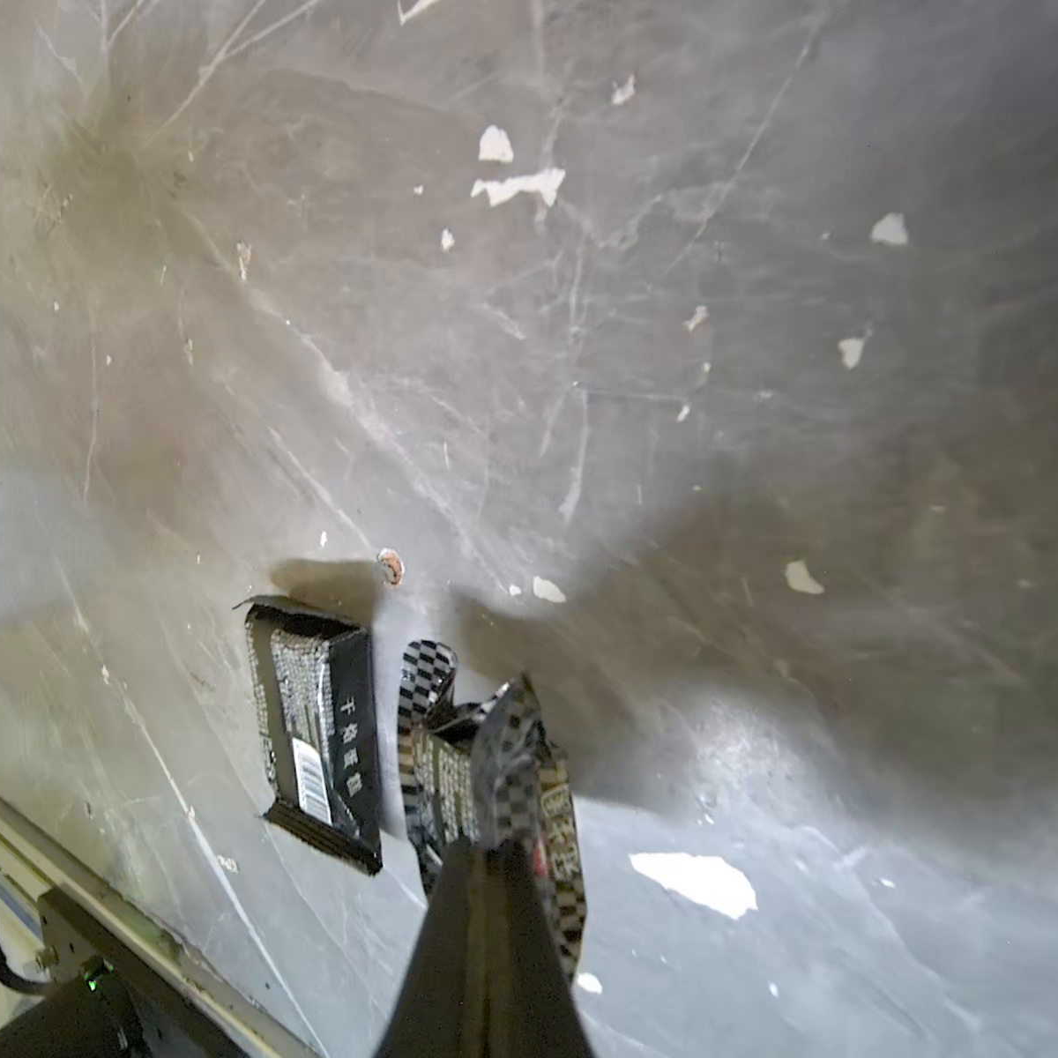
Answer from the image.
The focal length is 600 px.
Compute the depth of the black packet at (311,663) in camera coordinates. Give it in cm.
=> About 16.9 centimetres from the camera.
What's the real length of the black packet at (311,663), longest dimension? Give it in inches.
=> Somewhere around 2.9 inches.
